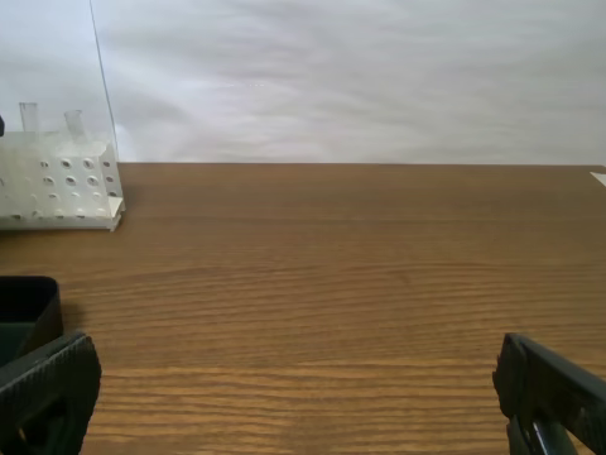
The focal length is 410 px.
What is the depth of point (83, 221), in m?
0.446
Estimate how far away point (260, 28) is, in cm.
52.8
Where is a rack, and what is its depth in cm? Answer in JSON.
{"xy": [20, 183], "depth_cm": 41.8}
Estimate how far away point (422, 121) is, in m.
0.612
